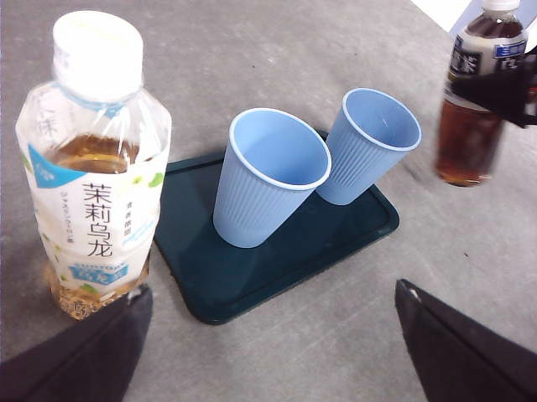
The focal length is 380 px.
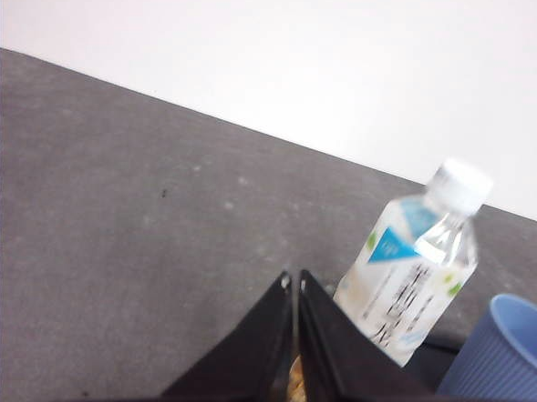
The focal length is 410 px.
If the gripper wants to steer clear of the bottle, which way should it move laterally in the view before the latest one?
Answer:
right
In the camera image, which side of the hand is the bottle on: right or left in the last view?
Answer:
right
